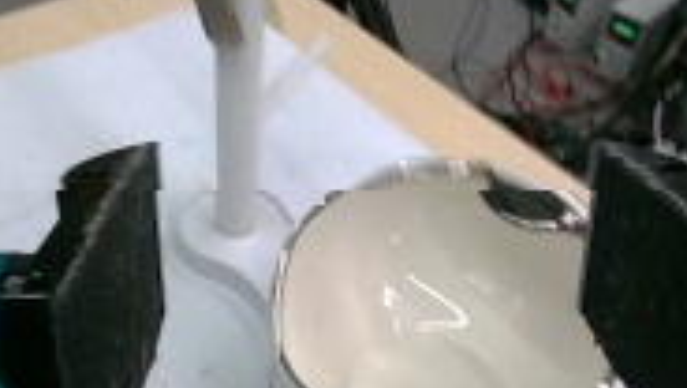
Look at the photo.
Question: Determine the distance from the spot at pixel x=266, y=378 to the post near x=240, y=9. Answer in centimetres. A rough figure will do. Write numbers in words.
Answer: sixteen centimetres

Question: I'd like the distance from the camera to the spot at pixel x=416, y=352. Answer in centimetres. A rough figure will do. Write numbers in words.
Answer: thirty-four centimetres

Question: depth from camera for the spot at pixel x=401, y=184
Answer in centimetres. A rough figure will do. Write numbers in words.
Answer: thirty-two centimetres

